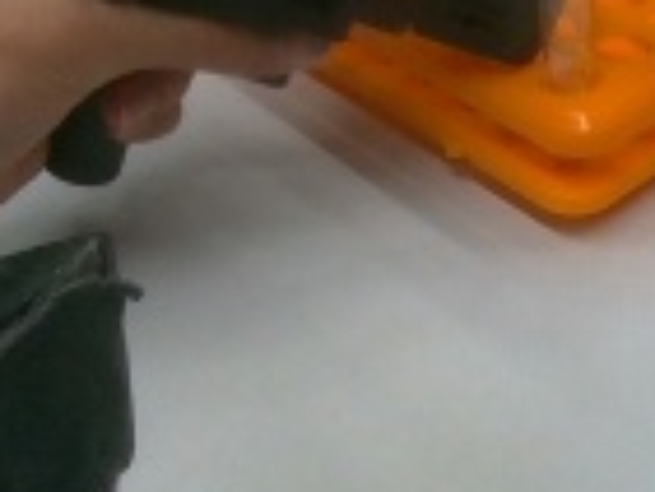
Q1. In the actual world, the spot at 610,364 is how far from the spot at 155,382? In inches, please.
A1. Just about 4.9 in.

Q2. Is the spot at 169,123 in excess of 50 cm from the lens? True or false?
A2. False

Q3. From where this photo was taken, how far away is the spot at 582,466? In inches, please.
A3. Around 9.5 in.

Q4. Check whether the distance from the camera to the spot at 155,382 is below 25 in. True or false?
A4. True

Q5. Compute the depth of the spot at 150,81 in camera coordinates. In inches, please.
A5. 11.4 in from the camera.

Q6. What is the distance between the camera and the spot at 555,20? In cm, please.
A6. 26.4 cm, roughly.

